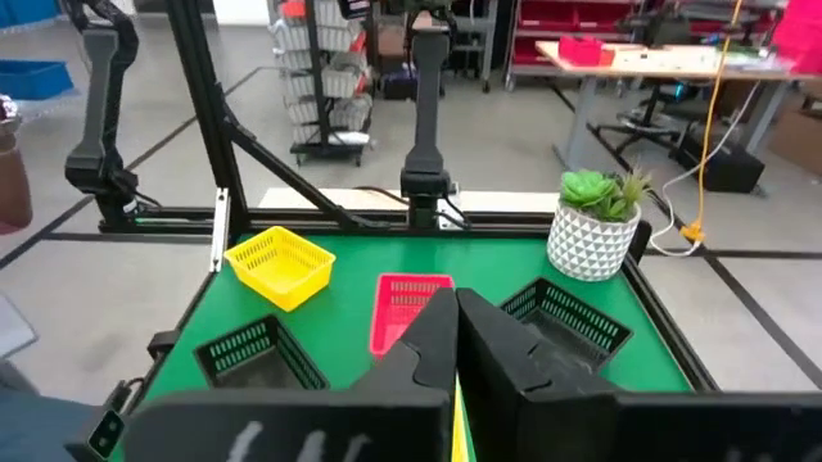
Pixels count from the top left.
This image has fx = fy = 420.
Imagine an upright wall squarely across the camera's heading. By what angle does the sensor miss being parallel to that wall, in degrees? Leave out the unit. 37
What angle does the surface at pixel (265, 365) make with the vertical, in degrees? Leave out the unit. 89
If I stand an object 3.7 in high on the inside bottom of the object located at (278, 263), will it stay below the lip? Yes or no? No
